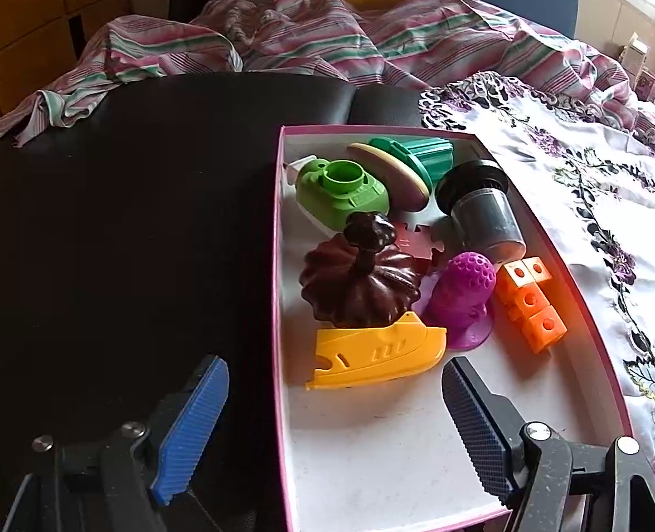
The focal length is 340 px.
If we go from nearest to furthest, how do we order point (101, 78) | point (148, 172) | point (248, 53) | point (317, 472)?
point (317, 472), point (148, 172), point (101, 78), point (248, 53)

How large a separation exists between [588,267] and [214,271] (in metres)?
0.299

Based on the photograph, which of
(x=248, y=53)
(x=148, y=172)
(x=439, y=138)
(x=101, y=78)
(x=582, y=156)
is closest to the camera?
(x=439, y=138)

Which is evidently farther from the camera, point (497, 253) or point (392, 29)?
point (392, 29)

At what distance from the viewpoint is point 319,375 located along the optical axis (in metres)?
0.151

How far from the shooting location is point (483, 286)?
16.6cm

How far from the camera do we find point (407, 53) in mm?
582

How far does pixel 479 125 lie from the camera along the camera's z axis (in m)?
0.377

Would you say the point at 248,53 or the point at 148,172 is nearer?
the point at 148,172

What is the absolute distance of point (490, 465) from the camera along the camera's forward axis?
6.9cm

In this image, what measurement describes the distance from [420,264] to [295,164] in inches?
4.63

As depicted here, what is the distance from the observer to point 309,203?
0.223 meters

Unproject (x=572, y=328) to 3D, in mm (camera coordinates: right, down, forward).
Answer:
(159, 40, 179)

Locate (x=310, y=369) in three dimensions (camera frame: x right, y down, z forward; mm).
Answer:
(-9, 55, 176)

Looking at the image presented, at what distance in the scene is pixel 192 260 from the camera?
228mm

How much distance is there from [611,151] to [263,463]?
645 millimetres

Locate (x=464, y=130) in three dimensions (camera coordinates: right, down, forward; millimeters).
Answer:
(163, -162, 363)

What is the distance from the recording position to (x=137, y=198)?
0.270 m

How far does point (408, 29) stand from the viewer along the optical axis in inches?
22.84

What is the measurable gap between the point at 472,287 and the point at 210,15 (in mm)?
1024

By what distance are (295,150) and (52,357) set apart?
0.257 m

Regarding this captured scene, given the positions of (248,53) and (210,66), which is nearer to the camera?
(210,66)

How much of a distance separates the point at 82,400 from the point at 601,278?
15.83 inches
